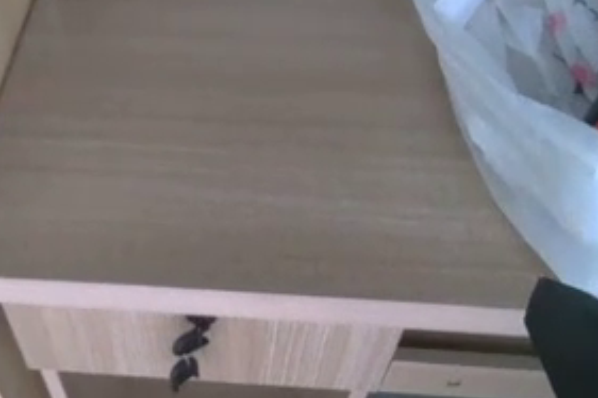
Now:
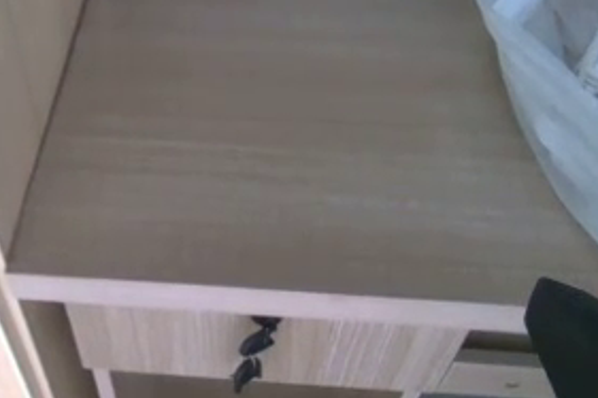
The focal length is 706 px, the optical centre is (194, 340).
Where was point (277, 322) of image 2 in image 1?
[211, 321]
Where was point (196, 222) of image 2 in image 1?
[129, 222]
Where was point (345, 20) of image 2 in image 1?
[291, 20]
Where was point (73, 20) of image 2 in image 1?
[18, 22]
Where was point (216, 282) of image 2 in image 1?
[144, 281]
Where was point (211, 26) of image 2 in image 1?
[157, 27]
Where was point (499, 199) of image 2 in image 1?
[432, 197]
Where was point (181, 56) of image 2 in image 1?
[125, 57]
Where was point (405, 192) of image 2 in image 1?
[339, 191]
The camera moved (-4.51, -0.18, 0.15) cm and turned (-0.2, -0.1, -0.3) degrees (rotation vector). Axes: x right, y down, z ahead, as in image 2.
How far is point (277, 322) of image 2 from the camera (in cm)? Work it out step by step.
In image 1: (211, 321)
Lens distortion: small
With the camera's turn undone = (211, 321) rotated by (0.2, 0.1, 0.3) degrees = (212, 319)
Shift in x = 212 - 277 = -65 px
Pixels from centre = 212 - 194 = 18 px
Depth = (focal length * move right - pixels from centre * move ahead) / shift = (706 * (-4.51) - 18 * 0.15) / (-65) = (-3184.06 - 2.7) / (-65) = -3186.76 / (-65) = 49.0 cm
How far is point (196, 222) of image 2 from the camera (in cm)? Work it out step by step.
In image 1: (129, 222)
Lens distortion: small
With the camera's turn undone = (129, 222) rotated by (0.2, 0.1, 0.3) degrees = (131, 219)
Shift in x = 131 - 196 = -65 px
Pixels from centre = 131 - 194 = -63 px
Depth = (focal length * move right - pixels from centre * move ahead) / shift = (706 * (-4.51) - (-63) * 0.15) / (-65) = (-3184.06 - (-9.45)) / (-65) = -3174.61 / (-65) = 48.8 cm
